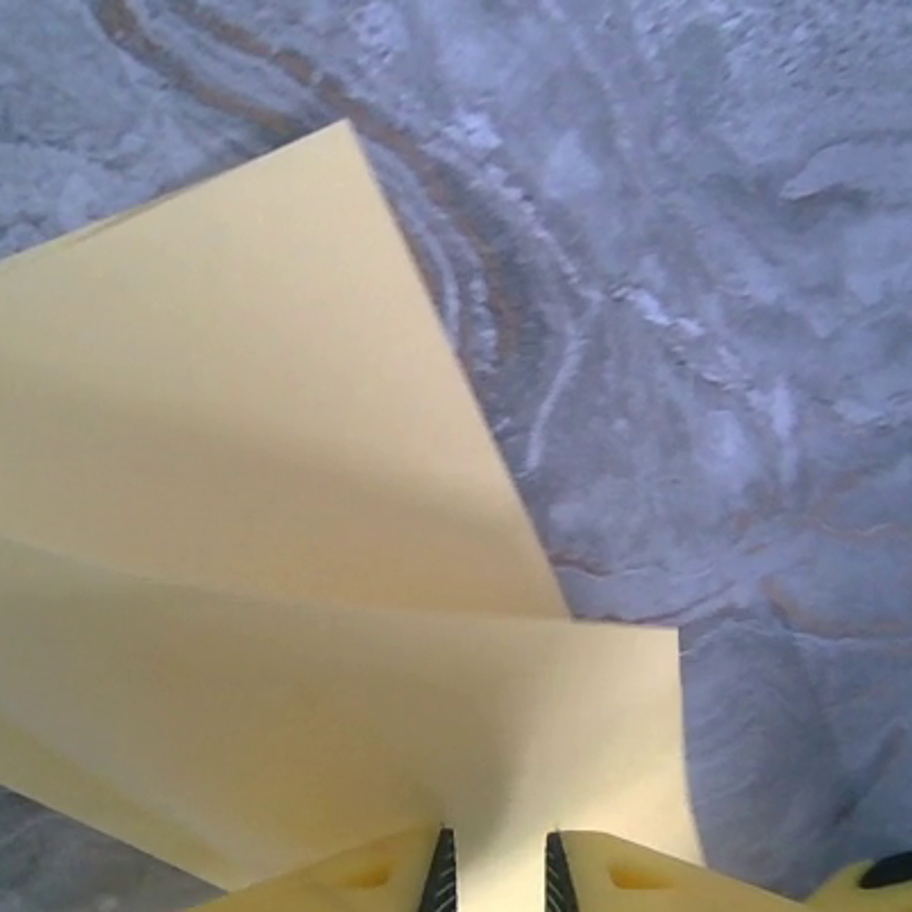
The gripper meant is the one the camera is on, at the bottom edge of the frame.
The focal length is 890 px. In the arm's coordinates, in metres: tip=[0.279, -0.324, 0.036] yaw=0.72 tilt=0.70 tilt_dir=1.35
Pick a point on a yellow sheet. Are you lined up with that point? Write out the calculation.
Yellow sheet: at (141, 520)
Spot straight below the gripper: (410, 824)
Gap right in the picture ≈ -0.031 m
Gap up in the picture ≈ 0.038 m
Picture right, in the arm's axes = (cos(yaw), sin(yaw)) = (cos(0.72), sin(0.72)) = (0.752, 0.659)
Picture up, in the arm's axes = (-sin(yaw), cos(yaw)) = (-0.659, 0.752)
Move = gap right × picture right + gap up × picture up = -0.031 × (0.752, 0.659) + 0.038 × (-0.659, 0.752) = (-0.048, 0.008) m
New position = tip + move = (0.279, -0.324) + (-0.048, 0.008) = (0.231, -0.316) m
Length of the move = √((-0.048)² + 0.008²) = 0.049 m
Lined up (within 0.02 m)? 0.049 ≥ 0.02, so no
